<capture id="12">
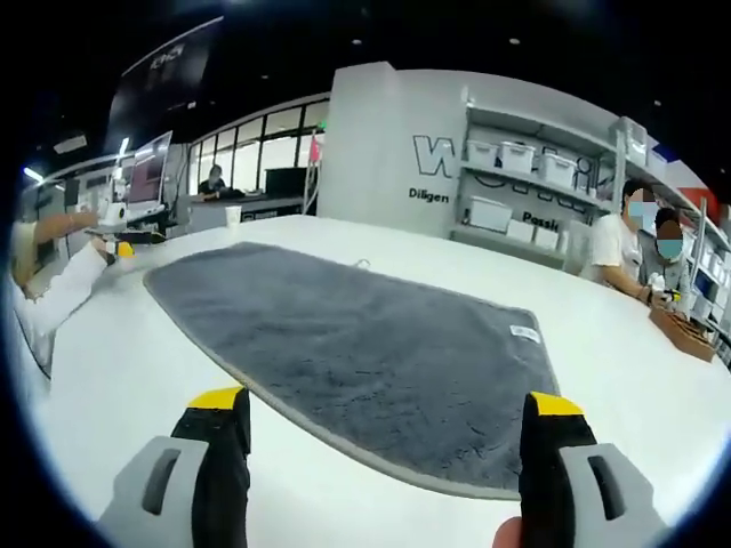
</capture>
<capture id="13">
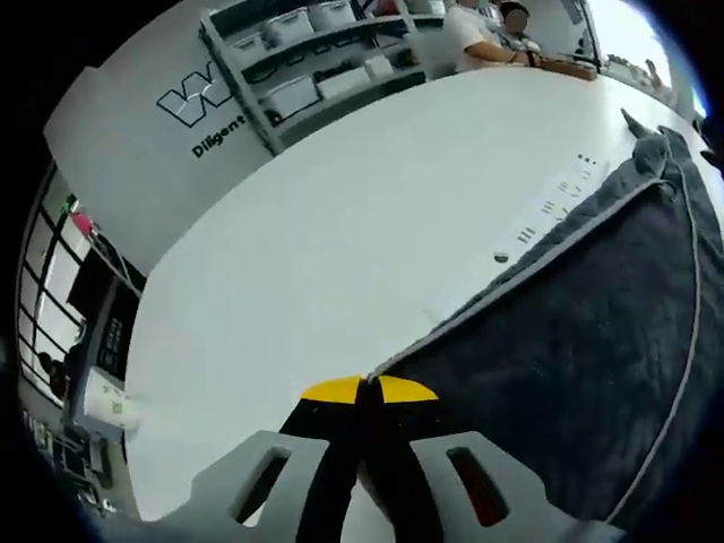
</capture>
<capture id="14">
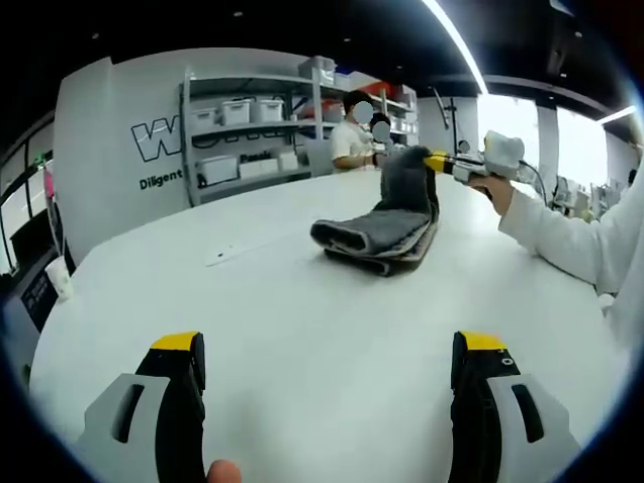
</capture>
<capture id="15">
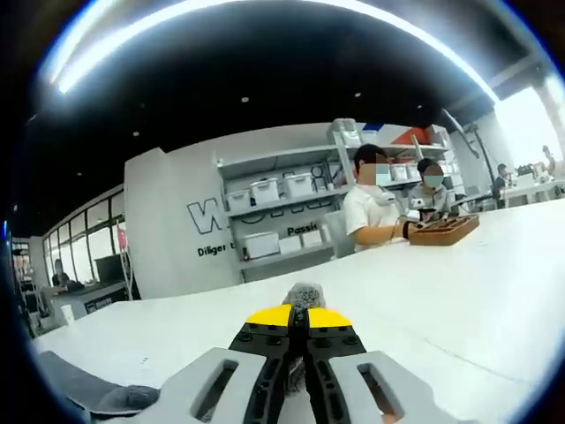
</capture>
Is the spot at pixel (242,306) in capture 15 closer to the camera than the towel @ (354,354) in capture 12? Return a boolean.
false

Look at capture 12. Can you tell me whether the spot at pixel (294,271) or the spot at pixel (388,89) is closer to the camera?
the spot at pixel (294,271)

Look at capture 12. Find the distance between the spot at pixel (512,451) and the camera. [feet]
roughly 0.5 feet

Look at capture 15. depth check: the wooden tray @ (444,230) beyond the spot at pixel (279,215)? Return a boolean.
false

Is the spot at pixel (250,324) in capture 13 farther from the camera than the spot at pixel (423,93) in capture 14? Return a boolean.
false

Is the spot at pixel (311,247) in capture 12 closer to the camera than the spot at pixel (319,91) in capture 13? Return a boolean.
true

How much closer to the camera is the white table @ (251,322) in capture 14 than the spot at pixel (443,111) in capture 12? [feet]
6.3 feet

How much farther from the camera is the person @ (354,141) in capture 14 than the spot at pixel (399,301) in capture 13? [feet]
4.4 feet

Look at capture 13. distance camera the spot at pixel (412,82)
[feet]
roughly 6.4 feet

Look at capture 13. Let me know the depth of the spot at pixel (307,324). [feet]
roughly 0.5 feet

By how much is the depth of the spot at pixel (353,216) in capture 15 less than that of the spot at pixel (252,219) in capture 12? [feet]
3.9 feet

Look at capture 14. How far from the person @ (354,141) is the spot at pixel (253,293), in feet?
roughly 5.0 feet

